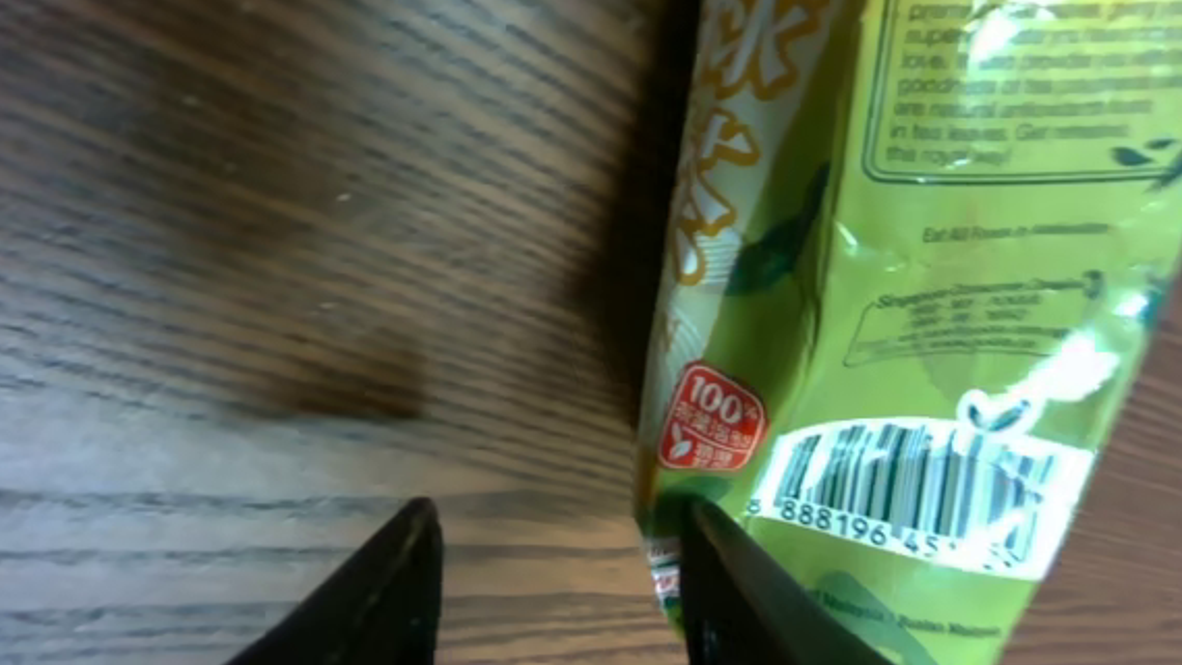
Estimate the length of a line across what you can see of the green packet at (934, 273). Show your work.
Physical size ~ 7.3 cm
Opposite edges: (669, 234), (1157, 307)
Size in the image = sqrt((1157 - 669)**2 + (307 - 234)**2) = 493 px
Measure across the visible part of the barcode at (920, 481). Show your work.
Physical size ~ 2.1 cm
Opposite edges: (906, 553), (934, 419)
Size in the image = sqrt((934 - 906)**2 + (553 - 419)**2) = 137 px
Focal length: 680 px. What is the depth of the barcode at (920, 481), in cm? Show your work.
Distance from the camera = focal length * physical size / size in the image = 680 * 2.1 / 137 = 10.4 cm
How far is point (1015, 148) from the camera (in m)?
0.087
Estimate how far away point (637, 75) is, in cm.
10.8
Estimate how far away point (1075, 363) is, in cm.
9.9
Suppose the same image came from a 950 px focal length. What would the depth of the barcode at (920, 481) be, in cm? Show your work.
Distance from the camera = focal length * physical size / size in the image = 950 * 2.1 / 137 = 14.6 cm
